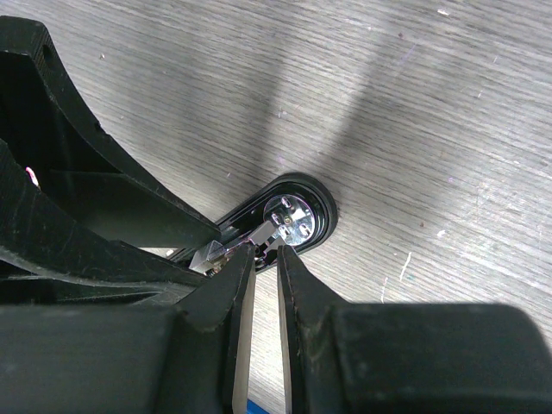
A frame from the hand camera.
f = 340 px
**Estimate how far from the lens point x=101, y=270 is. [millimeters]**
About 104 mm from the camera.

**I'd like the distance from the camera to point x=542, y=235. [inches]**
It's 5.5 in away.

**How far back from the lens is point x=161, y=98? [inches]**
It's roughly 7.6 in from the lens.

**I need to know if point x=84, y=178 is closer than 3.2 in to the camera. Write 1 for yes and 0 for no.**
0

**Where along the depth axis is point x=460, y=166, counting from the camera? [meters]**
I'd say 0.143 m.

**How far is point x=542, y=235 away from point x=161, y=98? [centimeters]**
About 19.7 cm, straight-line.

